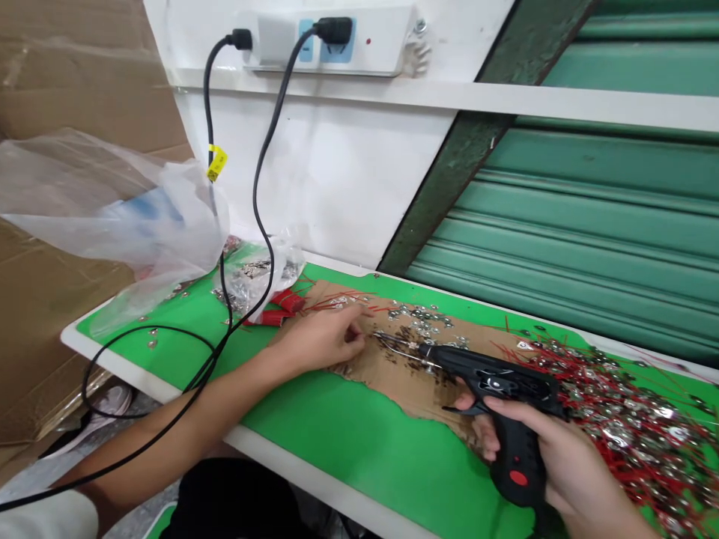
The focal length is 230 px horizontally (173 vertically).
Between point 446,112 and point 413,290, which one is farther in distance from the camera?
point 413,290

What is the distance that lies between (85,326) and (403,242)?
56.4cm

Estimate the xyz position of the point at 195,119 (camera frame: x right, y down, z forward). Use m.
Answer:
(-0.264, -0.325, 0.335)

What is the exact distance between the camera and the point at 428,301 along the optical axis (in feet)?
1.49

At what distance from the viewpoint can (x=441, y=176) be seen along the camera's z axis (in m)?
0.34

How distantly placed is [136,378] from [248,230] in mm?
401

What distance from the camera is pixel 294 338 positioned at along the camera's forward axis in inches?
10.79

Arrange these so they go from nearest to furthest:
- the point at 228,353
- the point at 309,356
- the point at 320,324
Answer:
the point at 309,356, the point at 320,324, the point at 228,353

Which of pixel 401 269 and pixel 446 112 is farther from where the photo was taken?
pixel 401 269

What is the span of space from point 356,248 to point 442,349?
280 millimetres

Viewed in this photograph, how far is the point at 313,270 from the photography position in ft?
1.51

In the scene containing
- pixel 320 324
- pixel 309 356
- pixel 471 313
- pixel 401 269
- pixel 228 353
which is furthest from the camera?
pixel 401 269

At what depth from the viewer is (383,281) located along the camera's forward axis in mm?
473

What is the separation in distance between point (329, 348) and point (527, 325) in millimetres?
357

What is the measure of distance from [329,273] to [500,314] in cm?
31.1

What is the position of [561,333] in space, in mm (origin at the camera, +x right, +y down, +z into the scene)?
(322, 140, 465)

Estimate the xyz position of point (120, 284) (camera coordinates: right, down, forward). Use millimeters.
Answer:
(-426, 36, 339)

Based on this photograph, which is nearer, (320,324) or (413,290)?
(320,324)

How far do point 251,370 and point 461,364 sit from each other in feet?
0.79

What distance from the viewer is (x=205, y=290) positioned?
0.38 meters

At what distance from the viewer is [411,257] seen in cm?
47.7

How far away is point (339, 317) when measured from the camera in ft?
1.00

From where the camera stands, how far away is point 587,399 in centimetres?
35.0
